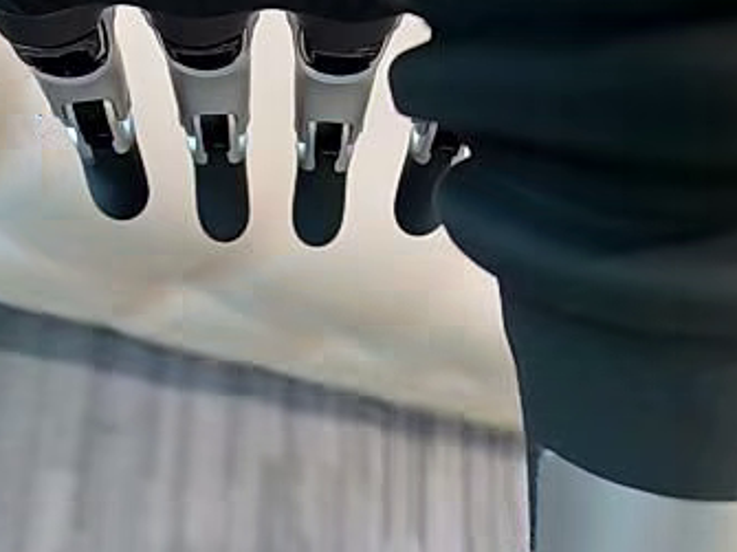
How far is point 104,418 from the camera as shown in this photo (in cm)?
74.3

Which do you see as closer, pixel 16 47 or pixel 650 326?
pixel 650 326

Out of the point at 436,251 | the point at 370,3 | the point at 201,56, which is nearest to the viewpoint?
the point at 370,3

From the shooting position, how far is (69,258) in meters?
0.522

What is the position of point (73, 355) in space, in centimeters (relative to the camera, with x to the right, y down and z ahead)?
(-33.3, 8.8, 73.7)

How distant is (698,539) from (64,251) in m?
0.524

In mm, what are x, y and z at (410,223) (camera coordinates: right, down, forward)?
(9, -12, 170)

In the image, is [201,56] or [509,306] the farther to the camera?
[201,56]

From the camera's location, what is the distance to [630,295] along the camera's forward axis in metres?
0.057

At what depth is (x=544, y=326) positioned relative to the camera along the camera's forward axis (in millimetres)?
65

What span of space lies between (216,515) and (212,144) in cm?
74.7

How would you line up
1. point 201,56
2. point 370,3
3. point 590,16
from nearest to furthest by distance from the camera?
point 590,16 → point 370,3 → point 201,56

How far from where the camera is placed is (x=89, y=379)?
743 mm

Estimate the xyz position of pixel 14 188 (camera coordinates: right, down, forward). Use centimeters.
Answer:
(-23.0, -5.8, 43.1)

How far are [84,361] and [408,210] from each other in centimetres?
67.6

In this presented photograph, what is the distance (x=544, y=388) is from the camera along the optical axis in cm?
6.7

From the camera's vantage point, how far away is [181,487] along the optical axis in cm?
79.6

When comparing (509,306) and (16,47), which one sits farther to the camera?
(16,47)

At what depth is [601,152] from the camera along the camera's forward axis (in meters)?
0.056

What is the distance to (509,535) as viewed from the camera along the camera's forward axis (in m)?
1.300

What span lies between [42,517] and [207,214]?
60.9 cm

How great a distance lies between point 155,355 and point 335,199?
68.3 cm

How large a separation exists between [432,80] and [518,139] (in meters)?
0.010
